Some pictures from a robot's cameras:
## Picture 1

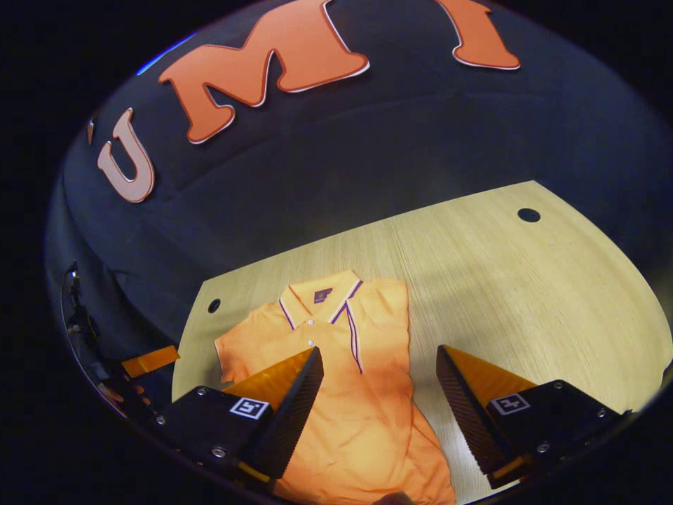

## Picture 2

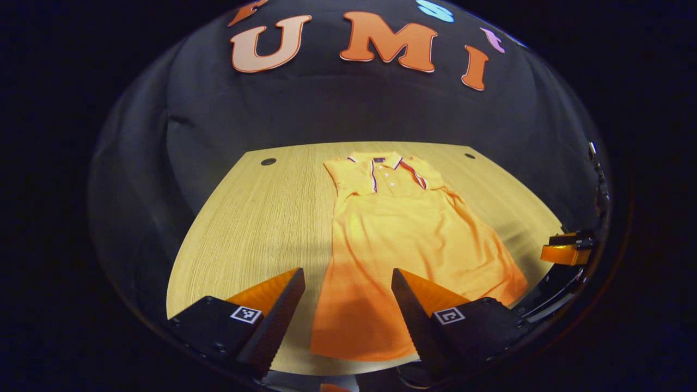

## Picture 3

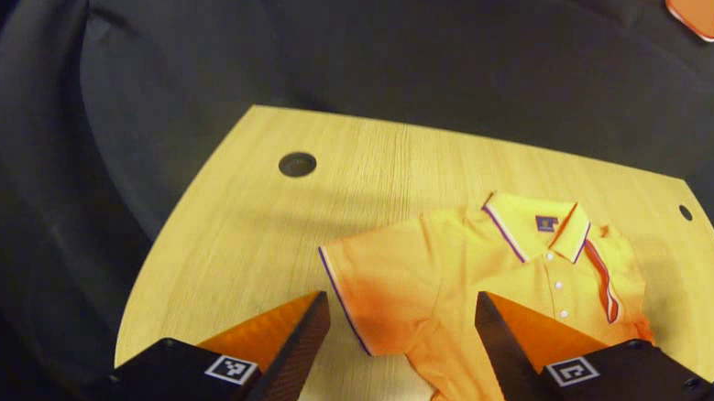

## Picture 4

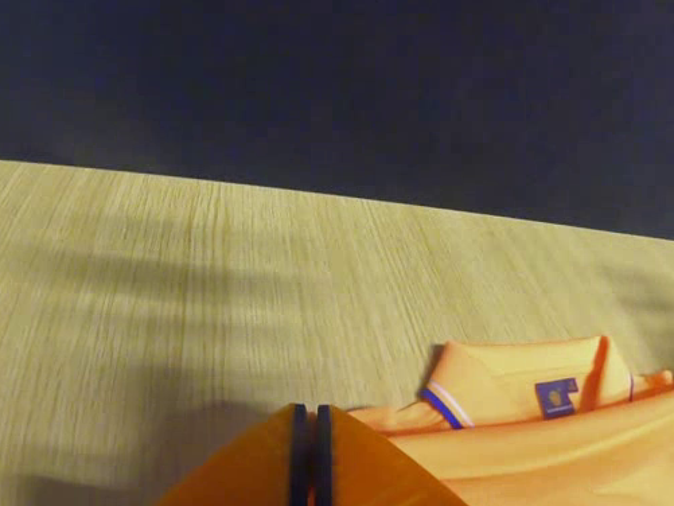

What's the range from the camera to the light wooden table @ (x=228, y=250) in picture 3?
about 32.7 centimeters
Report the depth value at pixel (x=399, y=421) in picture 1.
about 19.1 centimeters
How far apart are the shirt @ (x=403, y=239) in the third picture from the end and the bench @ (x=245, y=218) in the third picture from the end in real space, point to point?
about 33.0 centimeters
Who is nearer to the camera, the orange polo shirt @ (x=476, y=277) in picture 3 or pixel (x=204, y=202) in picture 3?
the orange polo shirt @ (x=476, y=277) in picture 3
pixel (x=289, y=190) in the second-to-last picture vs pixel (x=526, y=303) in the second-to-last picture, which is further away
pixel (x=289, y=190) in the second-to-last picture
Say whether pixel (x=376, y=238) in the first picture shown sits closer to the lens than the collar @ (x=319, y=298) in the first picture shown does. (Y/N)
N
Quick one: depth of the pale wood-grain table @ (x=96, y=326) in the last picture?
about 19.1 centimeters
